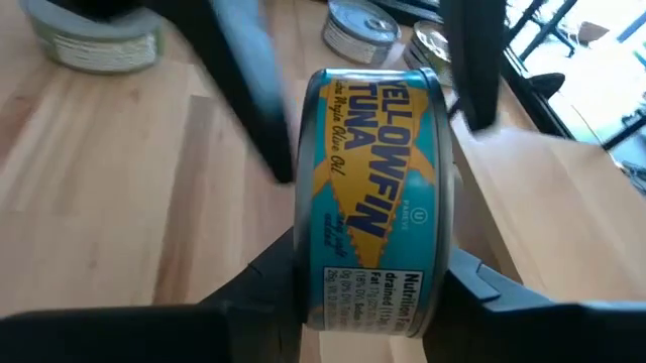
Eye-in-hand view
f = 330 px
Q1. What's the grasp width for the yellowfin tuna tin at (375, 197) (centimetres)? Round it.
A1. about 3 centimetres

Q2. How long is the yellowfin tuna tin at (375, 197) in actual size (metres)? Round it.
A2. about 0.07 metres

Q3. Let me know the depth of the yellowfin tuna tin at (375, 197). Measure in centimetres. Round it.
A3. about 7 centimetres

